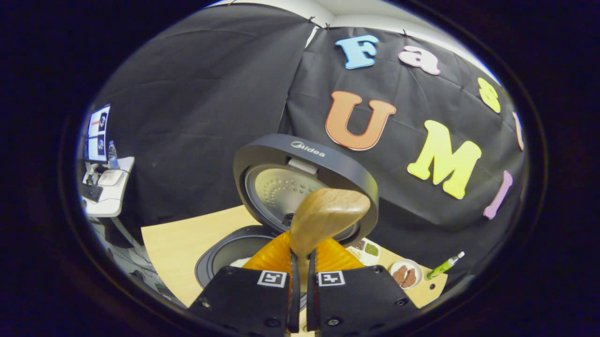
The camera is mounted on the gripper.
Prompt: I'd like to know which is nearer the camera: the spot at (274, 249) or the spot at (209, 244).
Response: The spot at (274, 249) is closer.

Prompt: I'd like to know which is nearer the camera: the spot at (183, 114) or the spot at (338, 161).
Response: The spot at (338, 161) is closer.

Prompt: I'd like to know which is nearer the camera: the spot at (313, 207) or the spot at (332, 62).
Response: The spot at (313, 207) is closer.

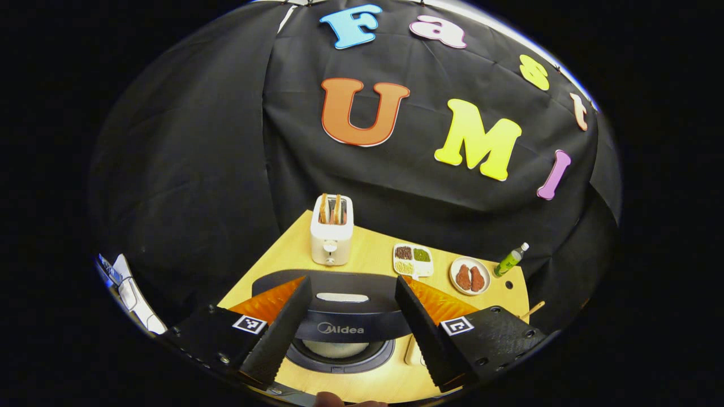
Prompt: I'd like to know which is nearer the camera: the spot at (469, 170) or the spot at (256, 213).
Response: The spot at (469, 170) is closer.

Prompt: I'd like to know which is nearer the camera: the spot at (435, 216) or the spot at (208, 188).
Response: The spot at (208, 188) is closer.

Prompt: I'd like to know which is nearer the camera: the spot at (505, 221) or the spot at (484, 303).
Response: The spot at (484, 303) is closer.

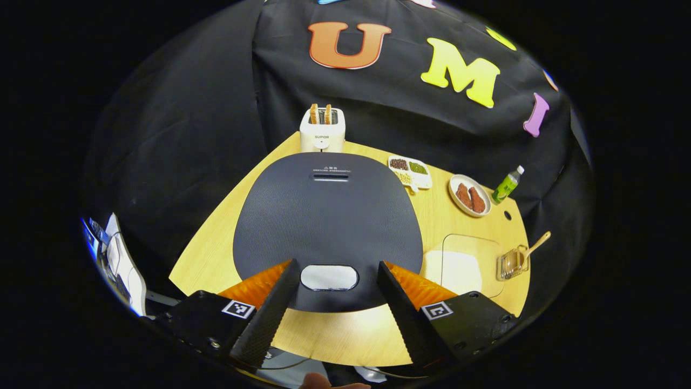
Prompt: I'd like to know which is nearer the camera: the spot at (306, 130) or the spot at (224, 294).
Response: The spot at (224, 294) is closer.

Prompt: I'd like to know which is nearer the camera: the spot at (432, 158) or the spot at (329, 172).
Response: The spot at (329, 172) is closer.

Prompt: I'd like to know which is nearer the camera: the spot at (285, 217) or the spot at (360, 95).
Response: The spot at (285, 217) is closer.

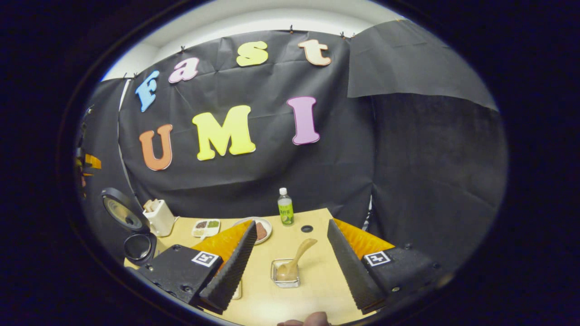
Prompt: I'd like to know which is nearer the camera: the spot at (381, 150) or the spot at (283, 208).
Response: The spot at (283, 208) is closer.

